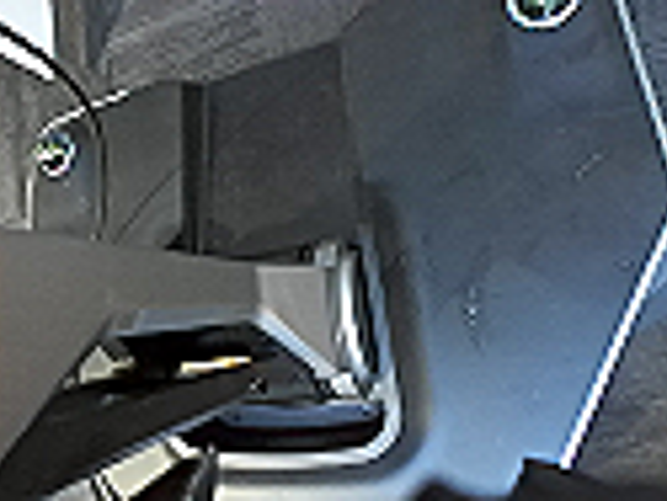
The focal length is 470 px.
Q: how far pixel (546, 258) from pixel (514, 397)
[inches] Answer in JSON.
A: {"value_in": 4.3}
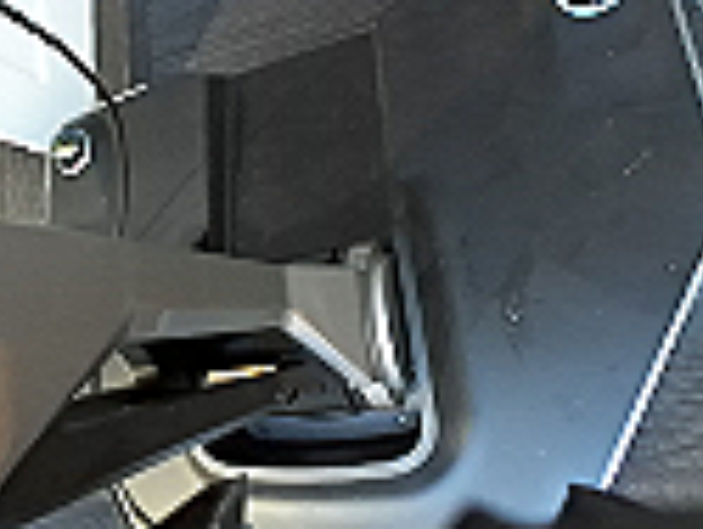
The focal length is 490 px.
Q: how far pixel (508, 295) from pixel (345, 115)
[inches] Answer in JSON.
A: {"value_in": 9.7}
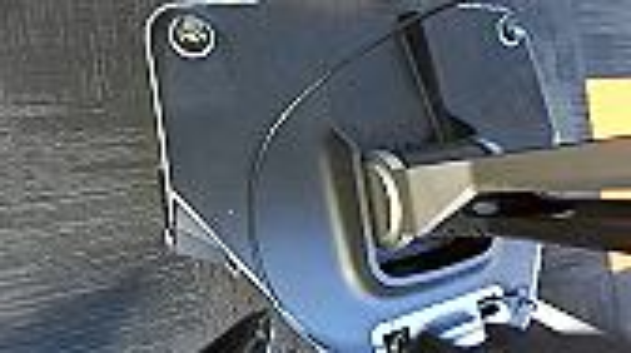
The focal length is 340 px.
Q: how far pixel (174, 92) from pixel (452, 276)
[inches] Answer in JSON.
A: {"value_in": 17.6}
